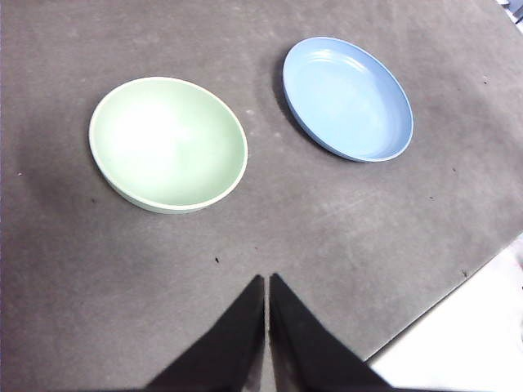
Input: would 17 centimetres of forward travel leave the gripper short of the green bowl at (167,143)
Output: yes
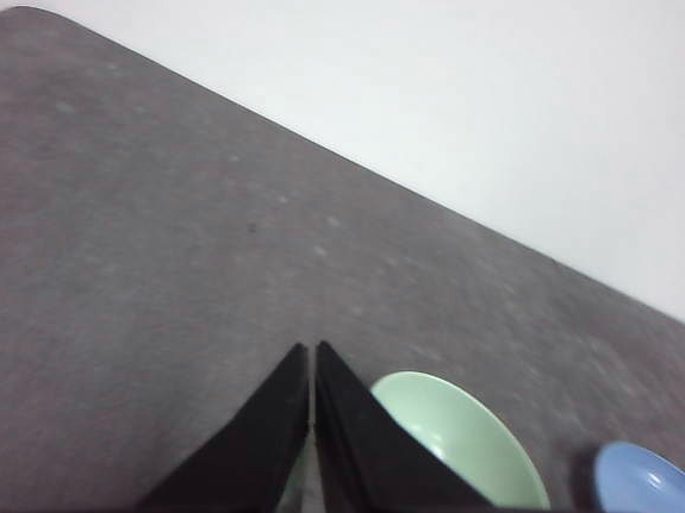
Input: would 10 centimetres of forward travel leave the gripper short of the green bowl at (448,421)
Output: yes
